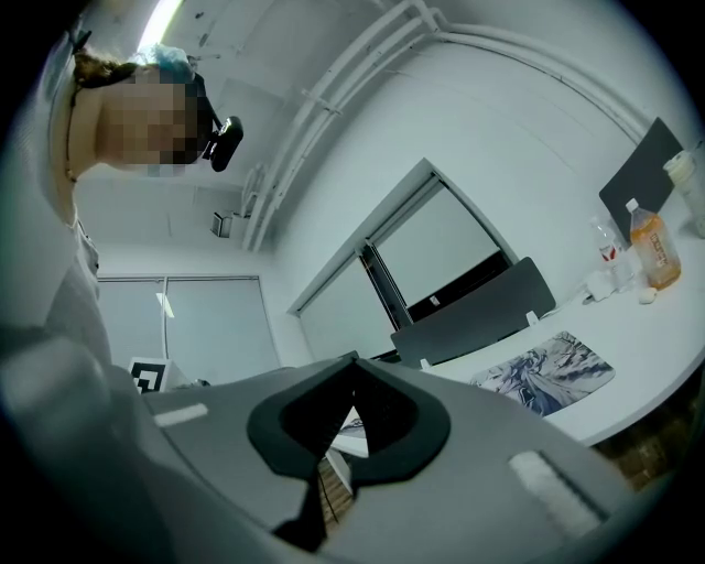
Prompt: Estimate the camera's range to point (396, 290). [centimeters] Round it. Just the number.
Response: 118

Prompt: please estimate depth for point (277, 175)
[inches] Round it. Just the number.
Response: 61

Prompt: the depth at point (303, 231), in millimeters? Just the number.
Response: 1722

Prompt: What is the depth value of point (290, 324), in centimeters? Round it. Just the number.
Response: 196

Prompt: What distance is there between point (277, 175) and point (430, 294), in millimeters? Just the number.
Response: 1900

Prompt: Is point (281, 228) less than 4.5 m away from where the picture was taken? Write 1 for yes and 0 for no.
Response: 1

